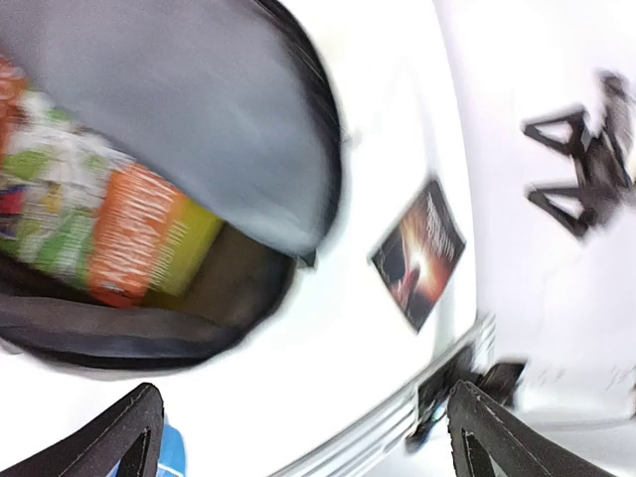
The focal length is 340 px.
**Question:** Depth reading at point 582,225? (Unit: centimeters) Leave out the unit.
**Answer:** 25.1

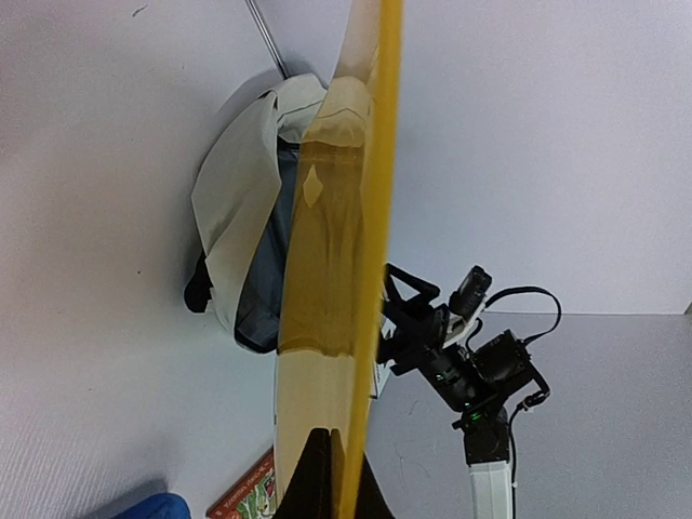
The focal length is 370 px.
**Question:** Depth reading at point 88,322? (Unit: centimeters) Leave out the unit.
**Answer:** 25.8

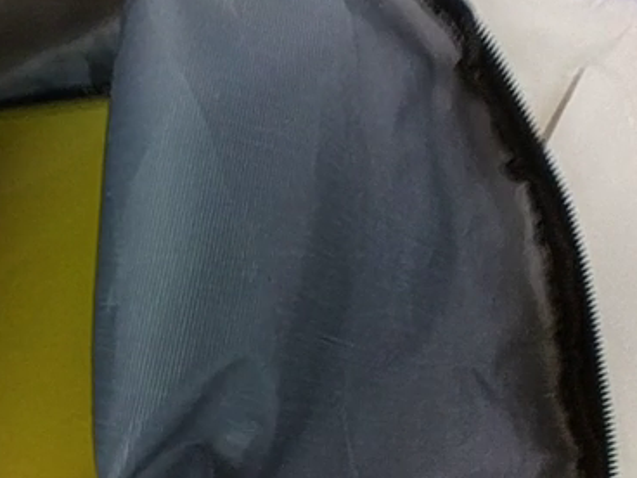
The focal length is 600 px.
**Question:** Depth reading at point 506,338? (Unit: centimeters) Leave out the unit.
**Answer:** 21.1

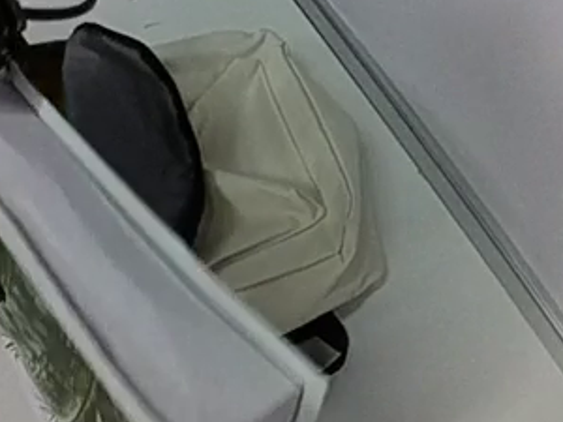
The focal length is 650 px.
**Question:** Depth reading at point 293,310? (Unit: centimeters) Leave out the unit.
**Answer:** 49.6

